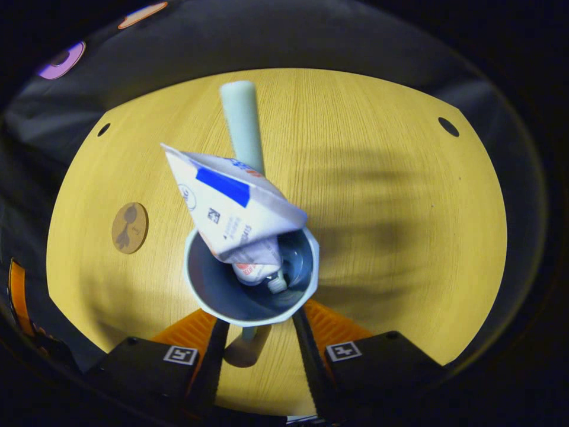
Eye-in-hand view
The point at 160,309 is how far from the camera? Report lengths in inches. Approximately 6.9 inches.
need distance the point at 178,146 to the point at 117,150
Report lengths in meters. It comes to 0.196 meters.
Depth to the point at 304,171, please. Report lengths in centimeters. The point at 304,171 sits about 22.0 centimeters away.
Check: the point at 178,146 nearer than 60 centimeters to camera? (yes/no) yes
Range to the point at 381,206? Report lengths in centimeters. It's 20.3 centimeters away.
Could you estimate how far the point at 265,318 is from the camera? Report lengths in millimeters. Close to 92 millimeters.
